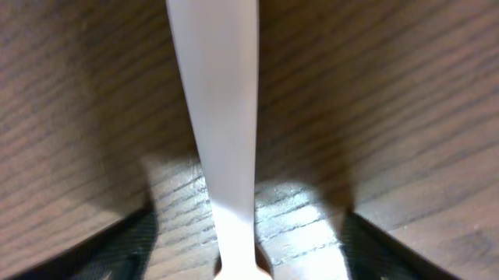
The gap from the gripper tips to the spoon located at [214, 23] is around 7.2cm.
